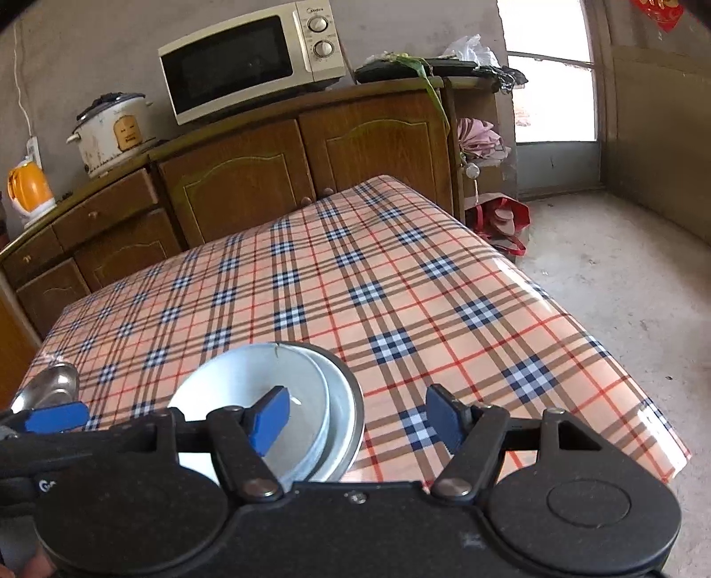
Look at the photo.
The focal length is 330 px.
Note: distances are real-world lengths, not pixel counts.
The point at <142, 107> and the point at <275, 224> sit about 70.5 cm from each other.
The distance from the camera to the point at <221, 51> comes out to 58.0 cm.
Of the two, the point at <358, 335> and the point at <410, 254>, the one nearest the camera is the point at <358, 335>.
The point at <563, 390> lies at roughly 23.7 cm from the camera.
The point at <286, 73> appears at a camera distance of 65.0 cm.
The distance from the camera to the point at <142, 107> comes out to 73.4 cm.
